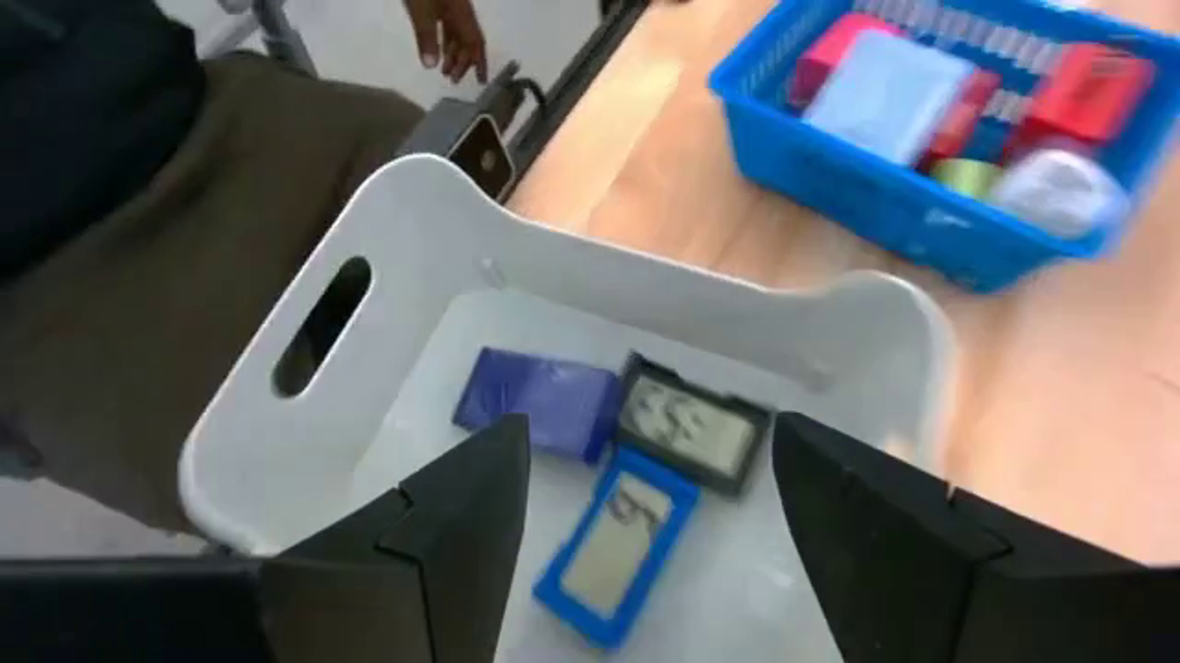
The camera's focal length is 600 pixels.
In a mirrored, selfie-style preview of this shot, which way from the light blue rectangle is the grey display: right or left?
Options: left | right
right

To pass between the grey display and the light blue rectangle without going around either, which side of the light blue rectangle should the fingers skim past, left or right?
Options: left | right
left

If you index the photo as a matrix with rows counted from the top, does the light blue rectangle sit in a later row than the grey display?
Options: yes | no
no

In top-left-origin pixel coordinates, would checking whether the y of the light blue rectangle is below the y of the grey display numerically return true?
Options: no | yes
yes

